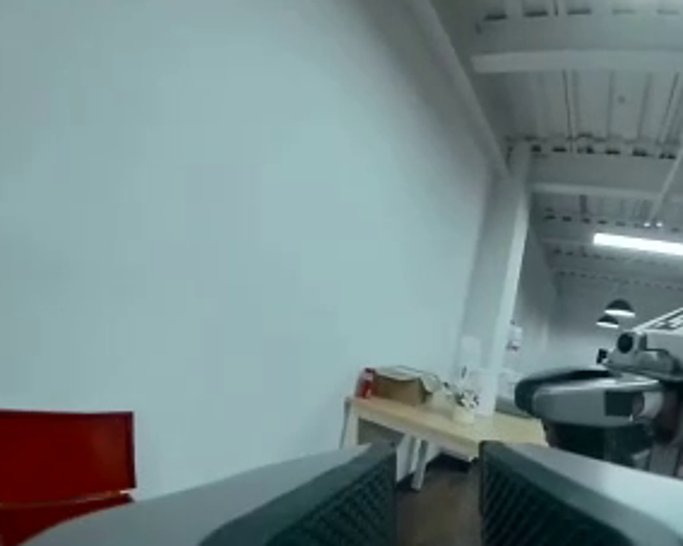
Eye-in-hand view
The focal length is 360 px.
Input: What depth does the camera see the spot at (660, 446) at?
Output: 0.169 m
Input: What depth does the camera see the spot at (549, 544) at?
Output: 0.060 m
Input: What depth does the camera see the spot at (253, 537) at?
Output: 0.061 m
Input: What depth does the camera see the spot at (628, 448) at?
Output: 0.172 m
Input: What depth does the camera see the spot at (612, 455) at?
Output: 0.173 m
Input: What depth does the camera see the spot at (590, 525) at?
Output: 0.049 m
